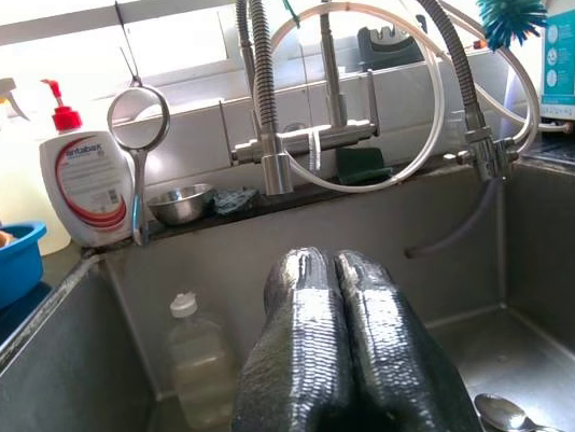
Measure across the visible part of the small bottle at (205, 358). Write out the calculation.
True span ≈ 7.2 cm
Endpoints: (172, 365), (231, 353)
Span in the image = sqrt((231 - 172)^2 + (365 - 353)^2) = 60 px
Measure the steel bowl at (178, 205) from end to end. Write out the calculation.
True span ≈ 7.6 cm
Endpoints: (151, 213), (212, 197)
Span in the image = sqrt((212 - 151)^2 + (213 - 197)^2) = 63 px
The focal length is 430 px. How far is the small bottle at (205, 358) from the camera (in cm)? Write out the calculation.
Depth = focal length * true span / span in the image = 430 * 7.2 / 60 = 51.6 cm
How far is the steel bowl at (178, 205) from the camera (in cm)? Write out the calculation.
Depth = focal length * true span / span in the image = 430 * 7.6 / 63 = 51.9 cm
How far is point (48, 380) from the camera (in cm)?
33.9
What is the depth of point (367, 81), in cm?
54.7
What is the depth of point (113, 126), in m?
0.52
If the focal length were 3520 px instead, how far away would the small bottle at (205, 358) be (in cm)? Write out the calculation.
Depth = focal length * true span / span in the image = 3520 * 7.2 / 60 = 422.4 cm
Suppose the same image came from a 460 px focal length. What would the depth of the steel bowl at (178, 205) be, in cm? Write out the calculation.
Depth = focal length * true span / span in the image = 460 * 7.6 / 63 = 55.5 cm
